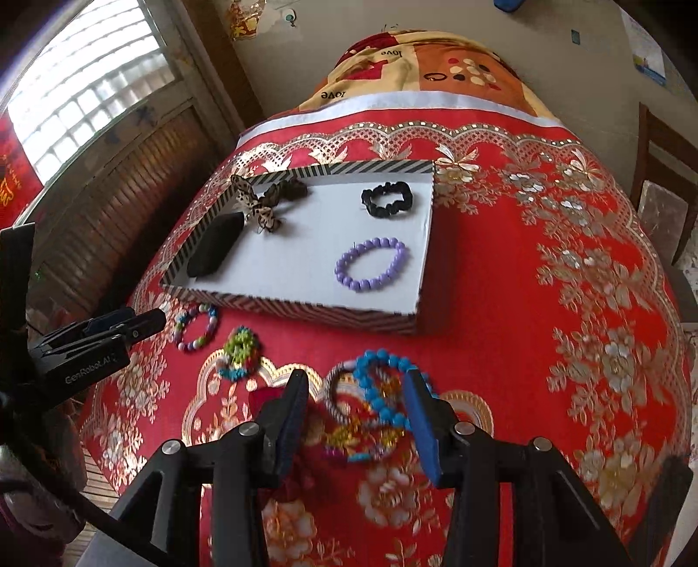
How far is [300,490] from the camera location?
170 mm

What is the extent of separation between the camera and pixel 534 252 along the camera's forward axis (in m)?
0.231

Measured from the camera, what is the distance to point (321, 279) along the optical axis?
273 millimetres

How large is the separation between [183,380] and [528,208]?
0.455 meters

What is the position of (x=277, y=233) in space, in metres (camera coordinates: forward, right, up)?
(0.334, -0.096, 0.098)

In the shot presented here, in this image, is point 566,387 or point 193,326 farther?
point 193,326

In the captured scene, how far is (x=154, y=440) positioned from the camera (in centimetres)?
22.1

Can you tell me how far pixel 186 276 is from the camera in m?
0.333

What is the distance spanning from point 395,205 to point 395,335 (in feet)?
0.500

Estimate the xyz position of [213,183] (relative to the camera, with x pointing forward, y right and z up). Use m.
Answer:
(0.502, -0.311, 0.283)

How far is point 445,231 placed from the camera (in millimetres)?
273

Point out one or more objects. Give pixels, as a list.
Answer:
- purple bracelet [372, 265]
- blue bracelet [384, 392]

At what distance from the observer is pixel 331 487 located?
0.170 meters

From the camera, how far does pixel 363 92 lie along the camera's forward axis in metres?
0.409

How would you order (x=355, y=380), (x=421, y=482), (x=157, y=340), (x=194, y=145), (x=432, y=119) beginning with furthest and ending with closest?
(x=194, y=145), (x=432, y=119), (x=157, y=340), (x=355, y=380), (x=421, y=482)

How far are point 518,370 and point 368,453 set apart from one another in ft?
0.432

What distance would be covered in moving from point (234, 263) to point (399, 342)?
236 millimetres

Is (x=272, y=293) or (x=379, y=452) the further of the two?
(x=272, y=293)
